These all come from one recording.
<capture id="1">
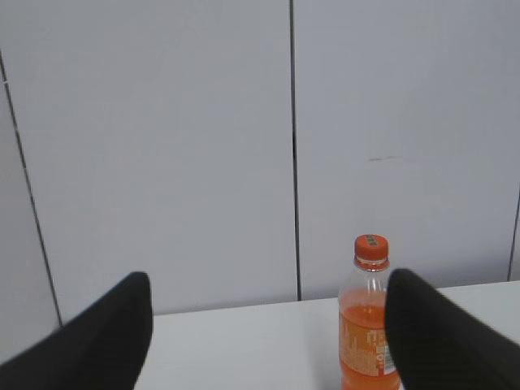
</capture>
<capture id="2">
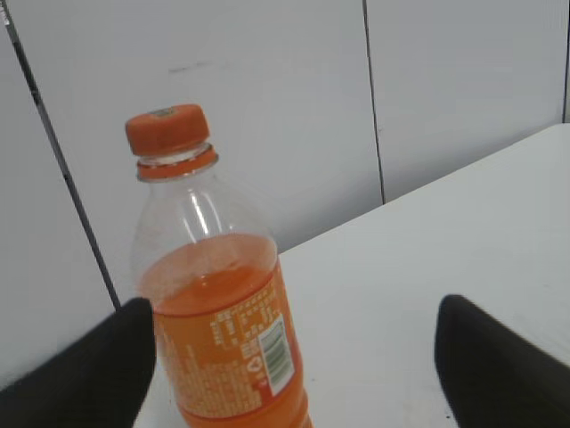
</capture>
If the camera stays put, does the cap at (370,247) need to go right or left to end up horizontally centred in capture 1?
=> Left
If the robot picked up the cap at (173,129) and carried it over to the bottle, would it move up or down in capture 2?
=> Down
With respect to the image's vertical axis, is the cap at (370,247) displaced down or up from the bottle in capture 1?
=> Up
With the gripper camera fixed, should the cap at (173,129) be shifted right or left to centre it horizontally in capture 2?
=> Right
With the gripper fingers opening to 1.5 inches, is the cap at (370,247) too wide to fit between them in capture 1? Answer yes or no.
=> No
